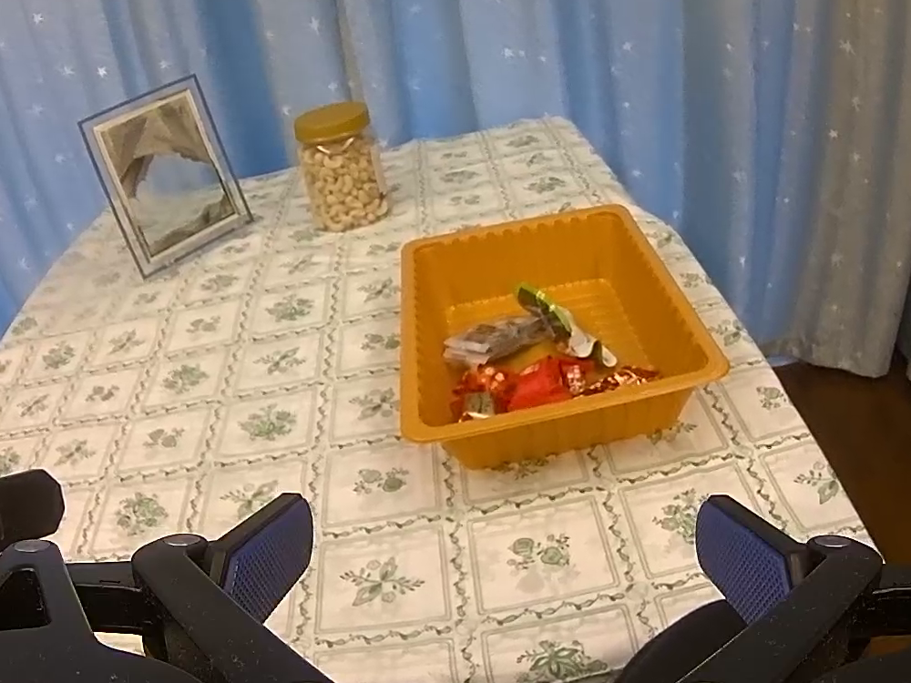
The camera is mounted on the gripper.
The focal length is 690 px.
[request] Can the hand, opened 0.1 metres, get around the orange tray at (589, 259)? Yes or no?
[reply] no
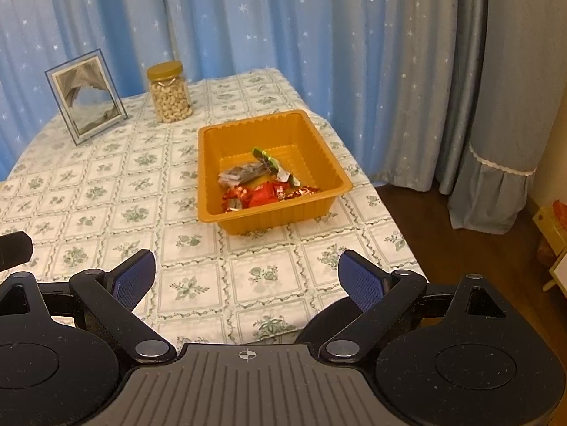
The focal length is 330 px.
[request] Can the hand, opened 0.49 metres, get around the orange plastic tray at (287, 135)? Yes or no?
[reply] yes
